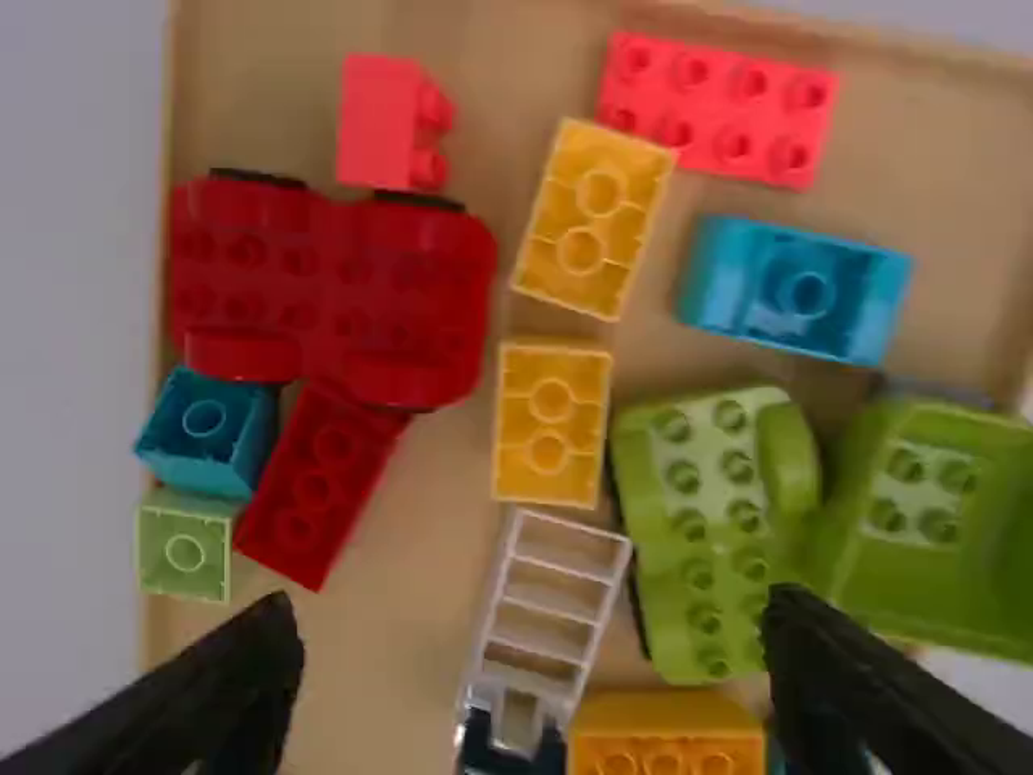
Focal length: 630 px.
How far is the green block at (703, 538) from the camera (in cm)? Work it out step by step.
Actual size ≈ 5.1 cm
Endpoints: (635, 551), (803, 519)
Size in pixels = sqrt((803 - 635)^2 + (551 - 519)^2) = 171 px
Distance from the camera = focal length * actual size / size in pixels = 630 * 5.1 / 171 = 18.8 cm
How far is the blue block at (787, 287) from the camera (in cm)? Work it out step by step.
Actual size ≈ 5.8 cm
Endpoints: (690, 265), (896, 313)
Size in pixels = sqrt((896 - 690)^2 + (313 - 265)^2) = 212 px
Distance from the camera = focal length * actual size / size in pixels = 630 * 5.8 / 212 = 17.2 cm
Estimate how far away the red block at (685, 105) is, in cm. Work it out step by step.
Actual size ≈ 6.5 cm
Endpoints: (601, 89), (825, 134)
Size in pixels = sqrt((825 - 601)^2 + (134 - 89)^2) = 228 px
Distance from the camera = focal length * actual size / size in pixels = 630 * 6.5 / 228 = 18.0 cm
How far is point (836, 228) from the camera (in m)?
0.190
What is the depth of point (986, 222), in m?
0.186
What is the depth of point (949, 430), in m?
0.170
